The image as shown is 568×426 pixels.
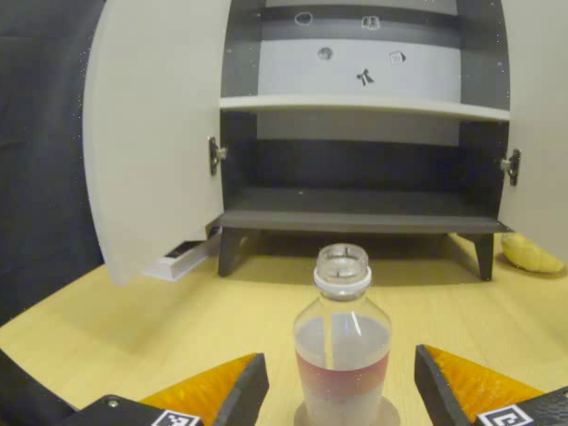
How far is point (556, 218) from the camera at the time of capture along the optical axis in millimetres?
259

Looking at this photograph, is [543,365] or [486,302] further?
[486,302]

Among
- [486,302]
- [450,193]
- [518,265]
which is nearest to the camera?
[486,302]

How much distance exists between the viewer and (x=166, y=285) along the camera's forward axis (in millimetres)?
531

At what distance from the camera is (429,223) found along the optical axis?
0.429 meters

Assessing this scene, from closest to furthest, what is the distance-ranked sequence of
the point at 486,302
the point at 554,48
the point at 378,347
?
the point at 378,347 → the point at 554,48 → the point at 486,302

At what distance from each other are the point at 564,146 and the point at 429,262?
382mm

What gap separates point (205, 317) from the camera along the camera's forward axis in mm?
434

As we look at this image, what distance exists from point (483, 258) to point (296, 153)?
481 millimetres

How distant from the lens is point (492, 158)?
43.7 centimetres

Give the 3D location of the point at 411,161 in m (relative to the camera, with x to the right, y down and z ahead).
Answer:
(0.297, -0.139, 0.645)

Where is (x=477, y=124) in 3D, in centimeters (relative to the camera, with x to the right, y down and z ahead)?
(38.7, -20.6, 48.9)

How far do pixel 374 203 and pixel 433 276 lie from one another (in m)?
0.197

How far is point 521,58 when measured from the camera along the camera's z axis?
293 millimetres

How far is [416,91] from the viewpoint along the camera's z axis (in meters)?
0.640

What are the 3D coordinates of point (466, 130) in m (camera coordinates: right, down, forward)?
(0.401, -0.212, 0.552)

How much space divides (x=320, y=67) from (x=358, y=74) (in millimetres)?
97

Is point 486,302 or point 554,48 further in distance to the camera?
point 486,302

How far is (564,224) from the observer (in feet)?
0.793

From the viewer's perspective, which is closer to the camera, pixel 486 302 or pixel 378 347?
pixel 378 347

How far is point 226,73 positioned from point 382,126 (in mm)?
369

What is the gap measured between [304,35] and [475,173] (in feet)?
1.874

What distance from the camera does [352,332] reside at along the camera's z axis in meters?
0.140
